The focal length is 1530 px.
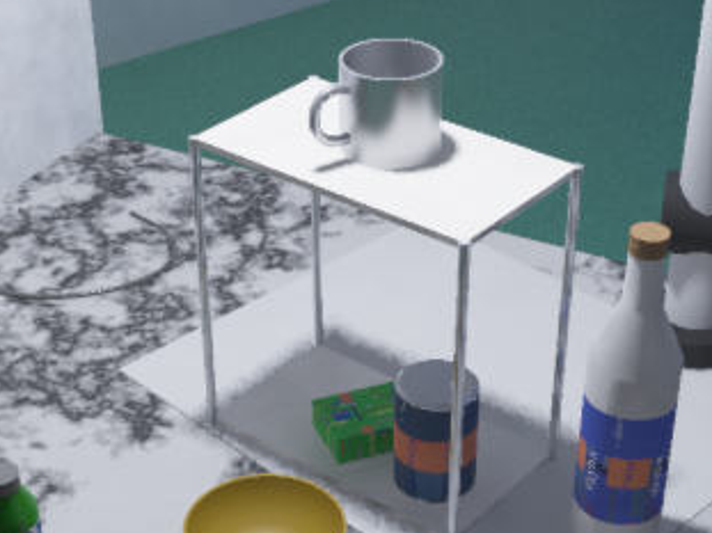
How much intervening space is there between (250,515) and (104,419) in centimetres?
22.4

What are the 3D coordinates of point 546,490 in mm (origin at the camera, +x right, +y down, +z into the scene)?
(172, 203, 1380)

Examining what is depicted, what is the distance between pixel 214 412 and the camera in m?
1.46

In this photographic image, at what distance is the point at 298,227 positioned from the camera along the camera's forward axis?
1796 mm

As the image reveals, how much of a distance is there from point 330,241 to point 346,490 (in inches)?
17.89

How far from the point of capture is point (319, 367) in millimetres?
1534

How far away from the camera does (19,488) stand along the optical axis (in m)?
1.23

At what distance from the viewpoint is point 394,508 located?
1.35 meters

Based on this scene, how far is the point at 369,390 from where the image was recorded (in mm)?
1452

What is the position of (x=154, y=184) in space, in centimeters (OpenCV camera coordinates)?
(-24.9, -10.2, 188.9)

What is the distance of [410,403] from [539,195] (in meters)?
0.21

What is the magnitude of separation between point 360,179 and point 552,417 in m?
0.31

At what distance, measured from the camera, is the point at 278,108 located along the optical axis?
1.36 metres

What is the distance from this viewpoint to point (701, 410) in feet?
4.87

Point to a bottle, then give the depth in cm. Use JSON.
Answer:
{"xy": [628, 412], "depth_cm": 122.0}

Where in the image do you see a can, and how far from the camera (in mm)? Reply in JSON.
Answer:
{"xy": [431, 431], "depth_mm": 1307}
